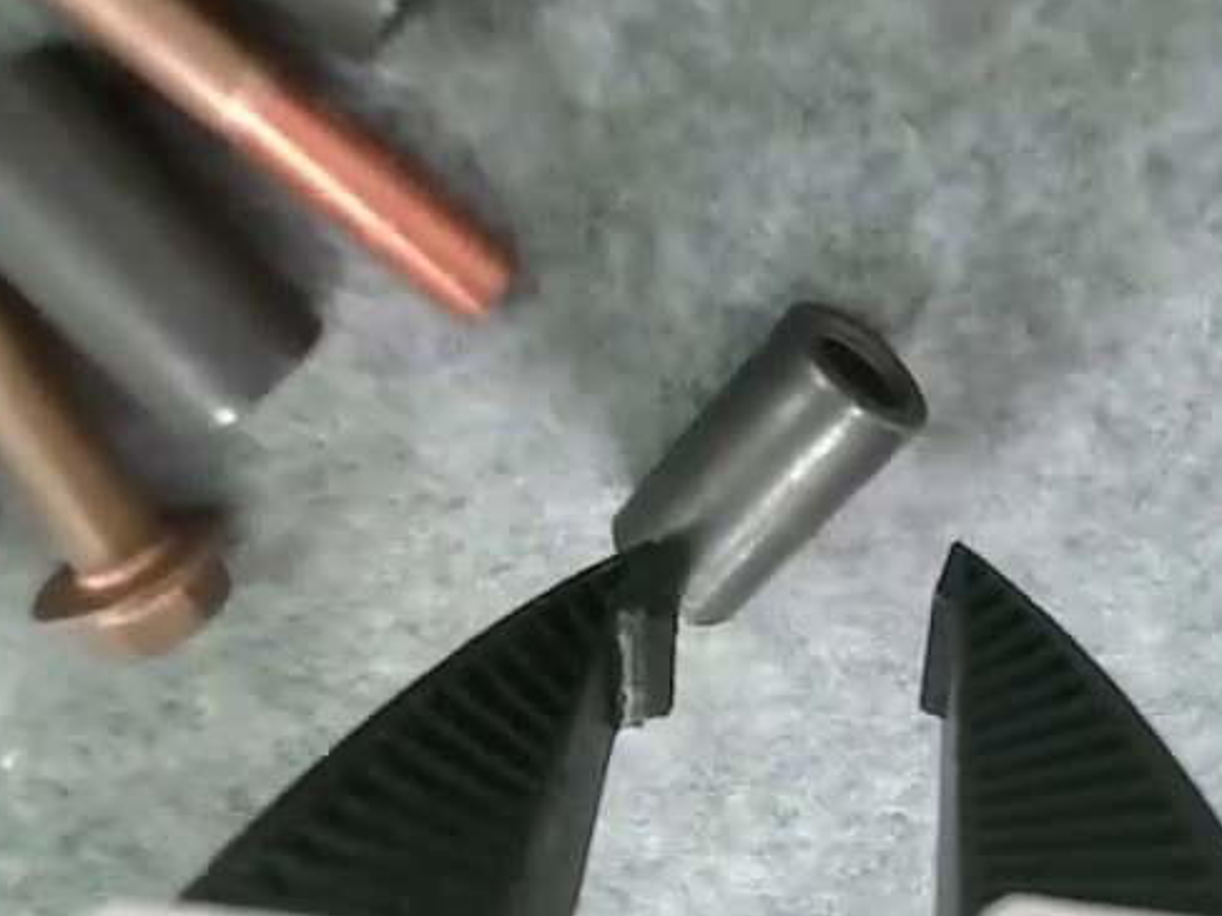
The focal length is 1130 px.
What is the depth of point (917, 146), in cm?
11.4
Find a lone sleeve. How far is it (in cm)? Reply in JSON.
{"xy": [781, 455], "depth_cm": 11.2}
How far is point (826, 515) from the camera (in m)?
0.12
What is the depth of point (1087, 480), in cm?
13.6
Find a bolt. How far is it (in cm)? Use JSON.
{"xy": [207, 71], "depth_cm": 9.6}
